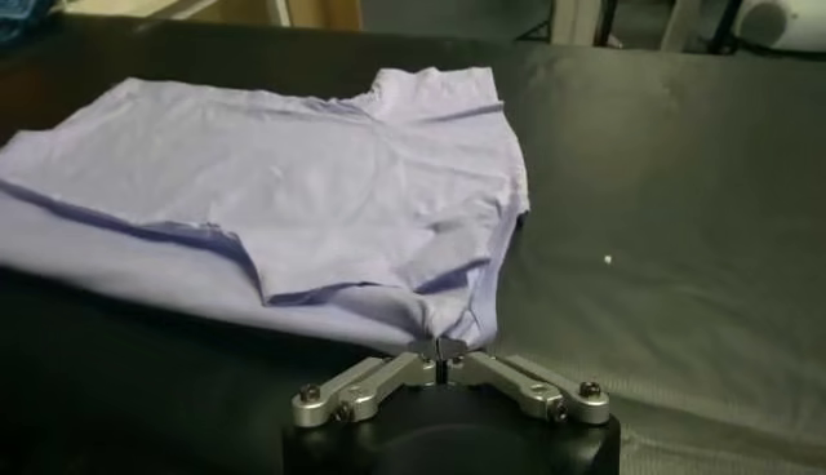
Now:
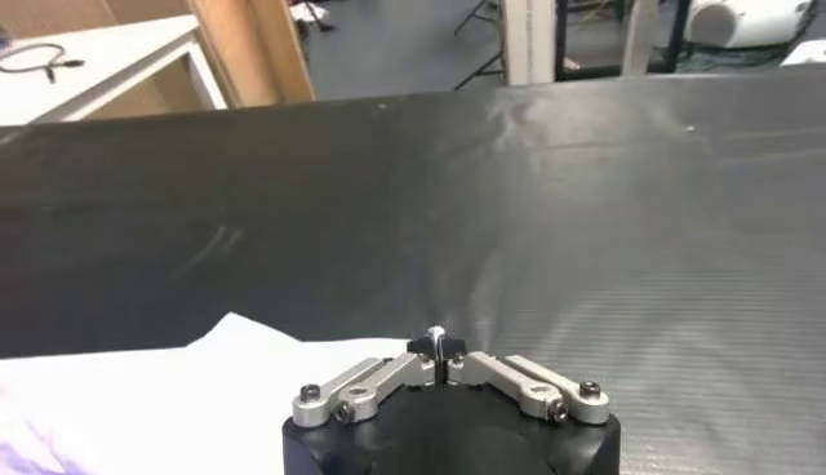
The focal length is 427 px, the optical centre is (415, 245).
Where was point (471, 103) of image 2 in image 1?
[516, 53]
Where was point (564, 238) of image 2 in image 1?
[562, 145]
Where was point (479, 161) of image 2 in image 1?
[515, 93]
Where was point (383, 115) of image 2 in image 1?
[448, 52]
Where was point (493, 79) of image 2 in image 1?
[536, 45]
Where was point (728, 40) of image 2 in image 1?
[775, 41]
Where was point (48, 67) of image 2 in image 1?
out of view
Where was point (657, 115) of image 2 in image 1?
[649, 80]
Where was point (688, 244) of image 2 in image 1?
[639, 158]
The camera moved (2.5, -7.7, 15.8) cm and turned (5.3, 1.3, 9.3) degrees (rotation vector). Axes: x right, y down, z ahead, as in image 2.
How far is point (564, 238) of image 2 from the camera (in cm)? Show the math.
Same point in image 1: (562, 145)
Lens distortion: small
With the camera's turn undone = (562, 145) rotated by (-5.3, -1.3, -9.3) degrees = (534, 165)
Parallax in y = 165 − 238 = -73 px
Pixels from centre = 165 − 245 = -80 px
Depth = (focal length × move down − pixels from centre × move ahead) / parallax = (427 × (-7.7) − (-80) × 15.8) / (-73) = (-3287.9 − (-1264)) / (-73) = -2023.9 / (-73) = 27.7 cm
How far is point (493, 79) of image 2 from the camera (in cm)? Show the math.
Same point in image 1: (536, 45)
Lens distortion: small
With the camera's turn undone = (536, 45) rotated by (-5.3, -1.3, -9.3) degrees = (492, 77)
Parallax in y = 77 − 79 = -2 px, too small to triangulate
Depth by eye ≈ 227.3 cm
